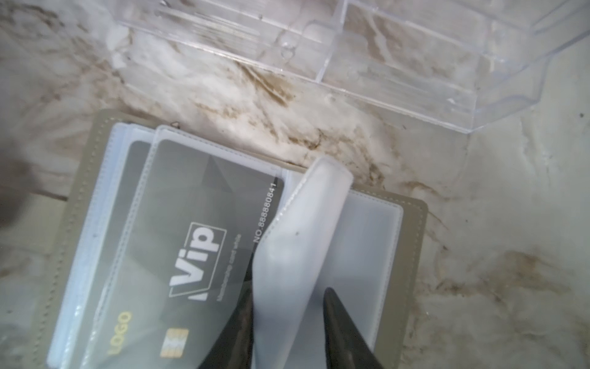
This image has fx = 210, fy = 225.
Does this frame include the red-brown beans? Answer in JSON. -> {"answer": false}
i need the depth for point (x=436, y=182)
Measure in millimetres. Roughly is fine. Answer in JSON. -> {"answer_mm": 120}
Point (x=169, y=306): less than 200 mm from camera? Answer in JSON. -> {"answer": true}
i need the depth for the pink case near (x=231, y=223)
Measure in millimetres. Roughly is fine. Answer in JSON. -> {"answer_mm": null}
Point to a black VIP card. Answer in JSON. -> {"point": [198, 243]}
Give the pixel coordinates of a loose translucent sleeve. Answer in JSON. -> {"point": [303, 230]}
